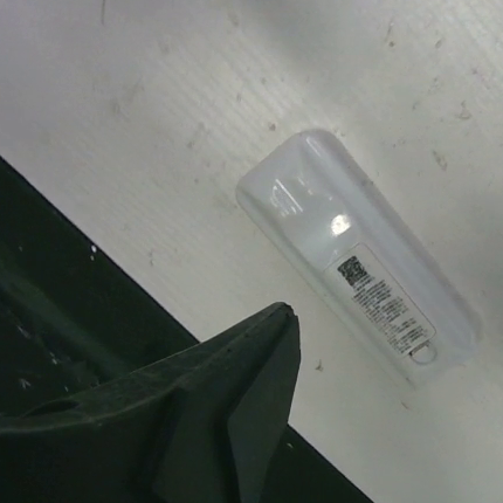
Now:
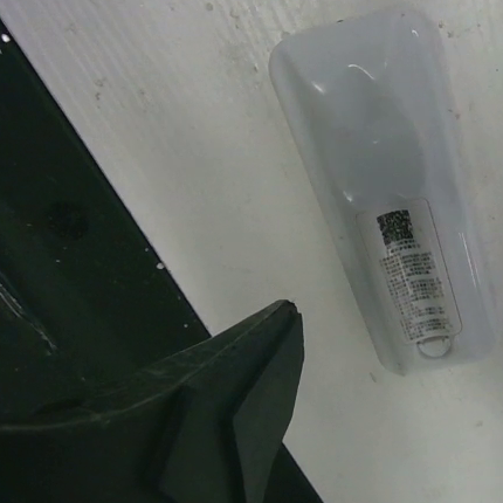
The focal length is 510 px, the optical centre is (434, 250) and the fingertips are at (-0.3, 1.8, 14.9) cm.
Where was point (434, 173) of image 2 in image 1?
[361, 224]
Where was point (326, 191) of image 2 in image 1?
[300, 264]
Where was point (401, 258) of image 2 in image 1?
[367, 292]
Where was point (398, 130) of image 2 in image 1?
[326, 205]
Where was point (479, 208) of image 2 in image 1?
[417, 239]
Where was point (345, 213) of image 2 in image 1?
[317, 275]
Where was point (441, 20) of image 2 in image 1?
[333, 128]
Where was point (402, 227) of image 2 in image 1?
[357, 269]
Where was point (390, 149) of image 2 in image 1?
[325, 218]
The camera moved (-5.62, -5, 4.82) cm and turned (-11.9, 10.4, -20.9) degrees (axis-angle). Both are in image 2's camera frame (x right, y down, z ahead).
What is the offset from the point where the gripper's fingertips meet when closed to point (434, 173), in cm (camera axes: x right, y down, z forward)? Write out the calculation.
Same point in image 1: (361, 224)
Lens distortion: small
With the camera's turn undone = (361, 224) rotated by (11.9, -10.4, 20.9) degrees = (296, 69)
Disparity in x = 296 − 434 = -138 px
Pixels from centre = 296 − 434 = -138 px
Depth = (focal length × move right − pixels from centre × move ahead) / disparity = (510 × (-5.62) − (-138) × 4.82) / (-138) = (-2866.2 − (-665.16)) / (-138) = -2201.04 / (-138) = 15.9 cm
Right of the camera = (x − centre x) × depth / focal length = (434 − 434) × 15.9 / 510 = 0.0 cm
Down from the camera = (y − centre y) × depth / focal length = (173 − 250) × 15.9 / 510 = -2.4 cm
Offset = (right, down, depth) − fingertips = (0.0, -2.4, 15.9) − (-0.3, 1.8, 14.9) = (0.3, -4.2, 1.0) cm
Would the fingertips close on that exact spot? no
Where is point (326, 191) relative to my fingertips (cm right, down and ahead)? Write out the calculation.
Same point in image 1: (300, 264)
Lens distortion: small
With the camera's turn undone = (300, 264) rotated by (11.9, -10.4, 20.9) degrees = (216, 85)
Disparity in x = 216 − 326 = -110 px
Pixels from centre = 216 − 434 = -218 px
Depth = (focal length × move right − pixels from centre × move ahead) / disparity = (510 × (-5.62) − (-218) × 4.82) / (-110) = (-2866.2 − (-1050.76)) / (-110) = -1815.44 / (-110) = 16.5 cm
Right of the camera = (x − centre x) × depth / focal length = (326 − 434) × 16.5 / 510 = -3.5 cm
Down from the camera = (y − centre y) × depth / focal length = (191 − 250) × 16.5 / 510 = -1.9 cm
Offset = (right, down, depth) − fingertips = (-3.5, -1.9, 16.5) − (-0.3, 1.8, 14.9) = (-3.2, -3.7, 1.6) cm
Would the fingertips close on that exact spot? no
